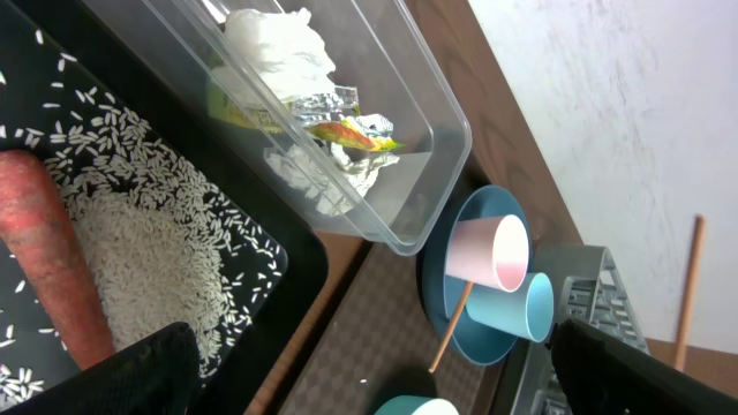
By the rule that equal-sized things look smaller with distance, which of two equal-sized objects at these positions would seem largest, the light blue cup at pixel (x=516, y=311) or the carrot?
the carrot
If a laser dot intended for the light blue cup fell on the carrot, would the dot be off to the right or left of where it should be?
left
When pixel columns are numbered from the right, which object has the smaller column index, the carrot or the light blue cup?
the light blue cup
If this were one lens of a stereo pair, which would show the smaller disparity between left and right images: the carrot or the light blue cup?
the light blue cup
